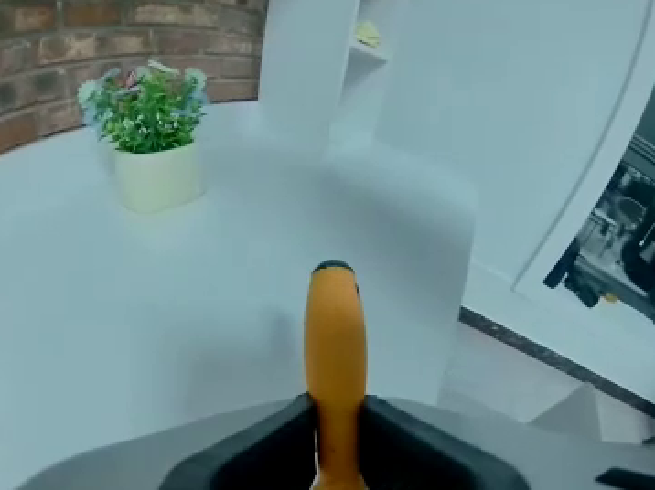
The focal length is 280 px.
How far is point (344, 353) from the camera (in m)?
0.10
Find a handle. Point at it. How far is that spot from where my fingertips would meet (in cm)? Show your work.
Where the fingertips would meet: pixel (354, 388), depth: about 11.0 cm
Handle: pixel (335, 359), depth: about 9.6 cm
Forward = object depth - fingertip depth = 9.6 - 11.0 = -1.4 cm
Right of the fingertips: about -0.8 cm
Down from the fingertips: about -1.8 cm
Distance = sqrt(forward^2 + right^2 + down^2) = sqrt((-1.4)^2 + (-0.8)^2 + (-1.8)^2) = 2.4 cm
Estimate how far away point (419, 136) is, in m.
1.00
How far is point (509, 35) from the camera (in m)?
0.69
